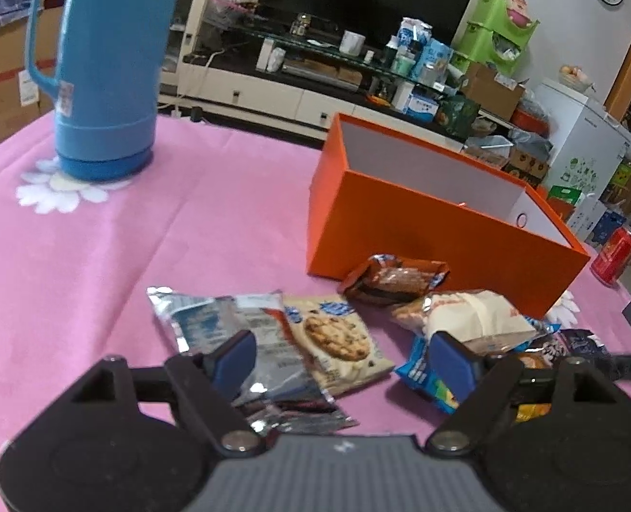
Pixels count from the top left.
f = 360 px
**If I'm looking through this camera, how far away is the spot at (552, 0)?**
147.9 centimetres

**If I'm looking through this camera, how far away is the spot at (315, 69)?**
151.6 centimetres

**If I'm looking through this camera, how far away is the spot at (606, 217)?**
184.3 centimetres

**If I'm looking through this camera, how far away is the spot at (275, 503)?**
4.5 centimetres

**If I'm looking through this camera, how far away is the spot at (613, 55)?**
160.3 centimetres

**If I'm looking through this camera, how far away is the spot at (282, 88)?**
146.7 centimetres

